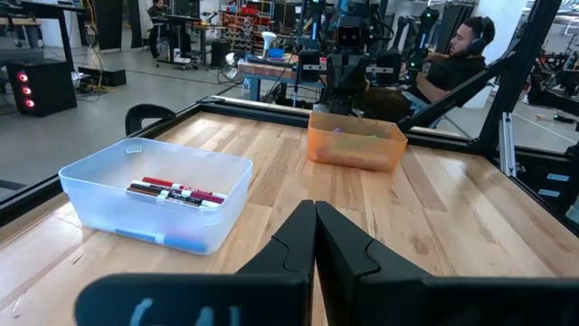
Input: Can I get the width of the orange bin? [inches]
Output: 7.0 inches, roughly.
Input: If I'm looking through this camera, how far away is the orange bin? [inches]
Output: The depth is 21.4 inches.
